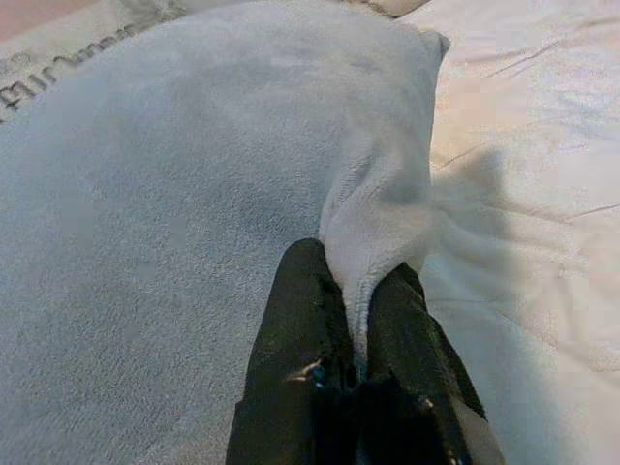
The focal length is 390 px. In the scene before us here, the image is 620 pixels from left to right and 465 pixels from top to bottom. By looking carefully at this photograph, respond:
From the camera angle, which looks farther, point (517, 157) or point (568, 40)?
point (568, 40)

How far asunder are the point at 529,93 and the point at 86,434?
1.457 feet

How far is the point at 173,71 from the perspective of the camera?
0.15 meters

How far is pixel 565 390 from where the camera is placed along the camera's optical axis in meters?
0.18

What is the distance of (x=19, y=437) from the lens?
0.08 meters

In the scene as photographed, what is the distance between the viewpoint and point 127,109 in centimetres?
14.0

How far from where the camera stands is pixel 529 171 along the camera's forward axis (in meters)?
0.31

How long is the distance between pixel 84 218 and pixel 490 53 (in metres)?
0.54

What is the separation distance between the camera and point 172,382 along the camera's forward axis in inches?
3.29

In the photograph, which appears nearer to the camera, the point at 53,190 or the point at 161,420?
the point at 161,420

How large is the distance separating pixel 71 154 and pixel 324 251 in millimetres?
100

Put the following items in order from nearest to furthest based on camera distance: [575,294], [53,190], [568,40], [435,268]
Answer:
[53,190], [575,294], [435,268], [568,40]

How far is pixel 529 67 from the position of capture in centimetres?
42.5

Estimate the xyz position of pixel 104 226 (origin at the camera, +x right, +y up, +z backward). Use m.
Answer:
(-0.057, 0.001, -0.109)

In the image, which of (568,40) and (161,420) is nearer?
(161,420)

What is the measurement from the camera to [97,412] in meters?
0.08

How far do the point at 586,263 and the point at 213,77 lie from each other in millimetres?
226

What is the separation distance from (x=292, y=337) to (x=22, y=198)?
0.11 meters

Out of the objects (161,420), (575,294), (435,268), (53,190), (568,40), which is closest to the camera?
(161,420)

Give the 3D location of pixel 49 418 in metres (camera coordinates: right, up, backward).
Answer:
(-0.053, -0.039, -0.081)

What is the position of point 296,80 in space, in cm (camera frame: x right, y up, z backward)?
(-0.4, 5.6, -14.6)

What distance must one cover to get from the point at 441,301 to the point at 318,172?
0.605 ft

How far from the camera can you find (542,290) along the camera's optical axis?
0.748 ft
